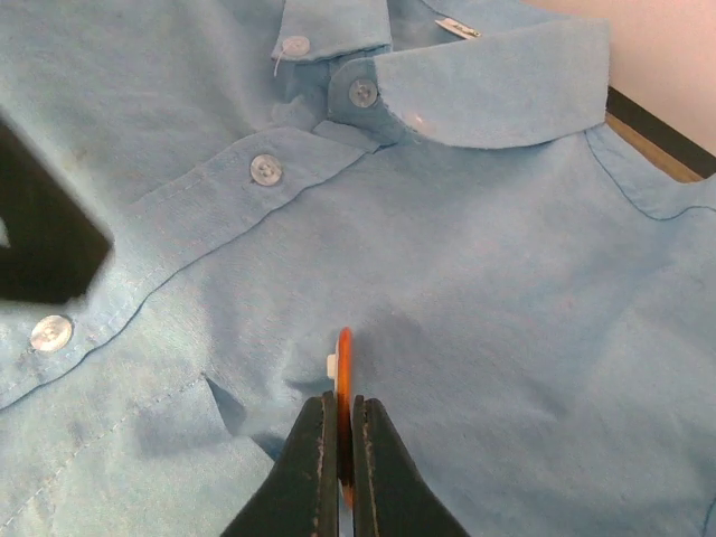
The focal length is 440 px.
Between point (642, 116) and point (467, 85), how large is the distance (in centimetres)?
12.3

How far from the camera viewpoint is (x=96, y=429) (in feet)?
0.417

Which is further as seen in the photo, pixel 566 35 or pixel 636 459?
pixel 566 35

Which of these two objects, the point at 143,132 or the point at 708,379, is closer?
the point at 708,379

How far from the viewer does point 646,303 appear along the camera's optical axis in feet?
0.529

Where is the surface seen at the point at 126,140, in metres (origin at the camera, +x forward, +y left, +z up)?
(0.171, 0.091, 0.051)

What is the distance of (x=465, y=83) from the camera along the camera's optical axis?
0.600ft

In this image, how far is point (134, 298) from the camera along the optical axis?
0.469ft

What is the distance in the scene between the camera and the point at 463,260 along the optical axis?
0.163 metres

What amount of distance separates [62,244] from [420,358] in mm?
107

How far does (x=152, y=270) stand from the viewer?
146mm

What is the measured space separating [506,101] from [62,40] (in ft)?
0.651

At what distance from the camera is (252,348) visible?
0.143 m

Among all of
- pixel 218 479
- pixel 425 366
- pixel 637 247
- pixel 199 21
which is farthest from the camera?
pixel 199 21

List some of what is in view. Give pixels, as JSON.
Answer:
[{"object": "tiny orange-red round brooch", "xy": [345, 352]}]

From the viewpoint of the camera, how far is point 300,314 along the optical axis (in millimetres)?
150

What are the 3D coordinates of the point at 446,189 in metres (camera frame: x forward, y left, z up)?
(0.180, -0.037, 0.032)

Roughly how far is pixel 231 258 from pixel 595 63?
0.186m
